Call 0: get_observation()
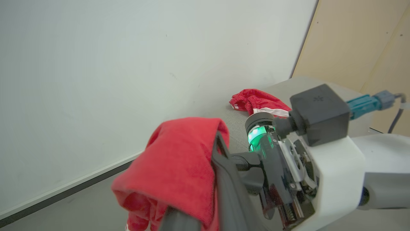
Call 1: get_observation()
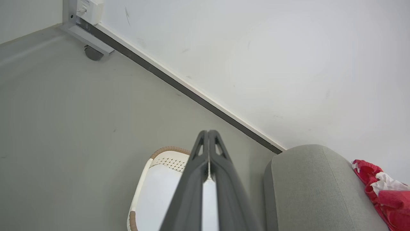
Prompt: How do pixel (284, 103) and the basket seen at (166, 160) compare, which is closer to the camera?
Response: The basket seen at (166, 160).

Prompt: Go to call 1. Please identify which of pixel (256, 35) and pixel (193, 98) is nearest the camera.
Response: Pixel (256, 35).

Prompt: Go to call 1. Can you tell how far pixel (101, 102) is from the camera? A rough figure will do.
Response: About 541 mm.

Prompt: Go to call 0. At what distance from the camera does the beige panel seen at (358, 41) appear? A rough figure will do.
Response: About 1162 mm.

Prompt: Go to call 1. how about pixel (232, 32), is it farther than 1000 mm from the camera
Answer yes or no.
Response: No.

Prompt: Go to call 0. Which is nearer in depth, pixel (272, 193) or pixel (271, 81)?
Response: Pixel (272, 193).

